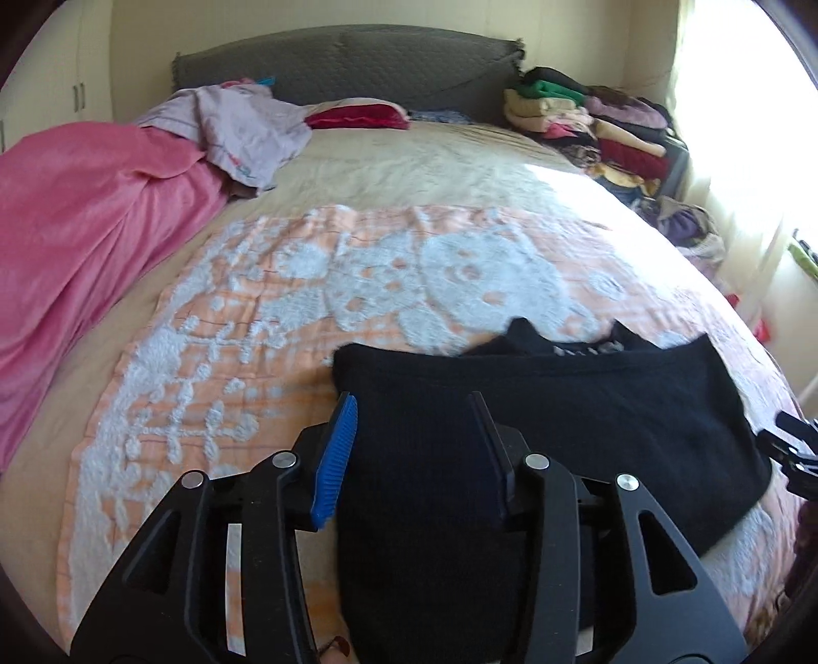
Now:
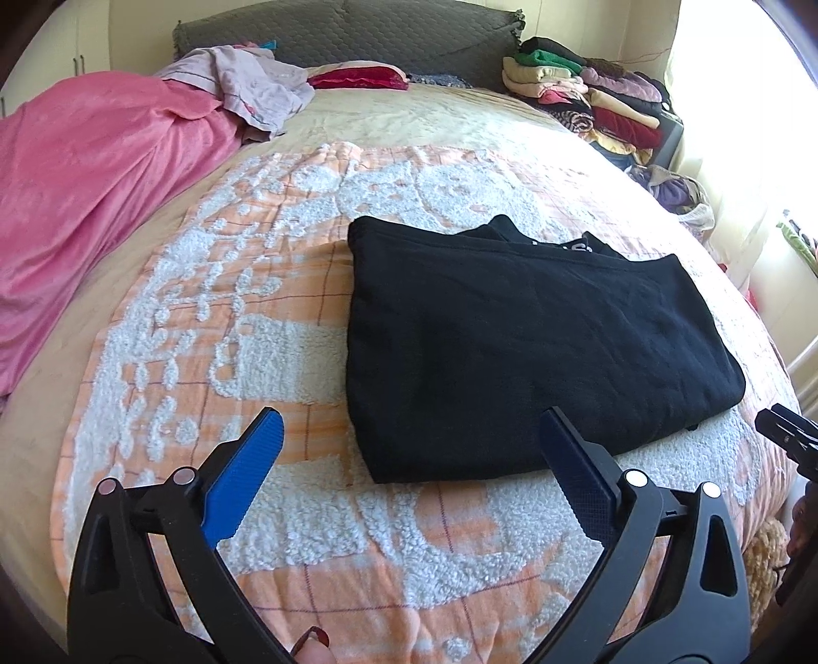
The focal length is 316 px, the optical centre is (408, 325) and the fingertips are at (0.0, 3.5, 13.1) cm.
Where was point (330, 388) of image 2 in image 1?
[318, 565]
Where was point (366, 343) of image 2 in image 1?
[357, 534]
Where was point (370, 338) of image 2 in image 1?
[361, 530]
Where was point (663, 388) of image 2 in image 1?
[689, 526]
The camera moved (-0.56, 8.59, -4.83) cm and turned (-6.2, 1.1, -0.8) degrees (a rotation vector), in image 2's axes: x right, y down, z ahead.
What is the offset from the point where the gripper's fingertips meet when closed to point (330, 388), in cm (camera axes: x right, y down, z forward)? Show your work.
Match in image 1: (318, 565)
Lens distortion: too large to triangulate
Depth: about 20.2 cm
Right of the camera: about -5.2 cm
Down from the camera: about 4.2 cm
Offset = (right, down, depth) - fingertips = (-5.2, 4.2, 20.2) - (0.0, 3.5, 13.1) = (-5.2, 0.7, 7.1) cm
Between the fingers? no
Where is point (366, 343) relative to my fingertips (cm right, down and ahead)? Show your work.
Match in image 1: (357, 534)
Lens distortion: too large to triangulate
Depth: about 20.3 cm
Right of the camera = (x - centre x) * depth / focal length = (366 - 408) * 20.3 / 316 = -2.7 cm
Down from the camera = (y - centre y) * depth / focal length = (343 - 325) * 20.3 / 316 = 1.2 cm
Offset = (right, down, depth) - fingertips = (-2.7, 1.2, 20.3) - (0.0, 3.5, 13.1) = (-2.7, -2.3, 7.2) cm
Between the fingers? no
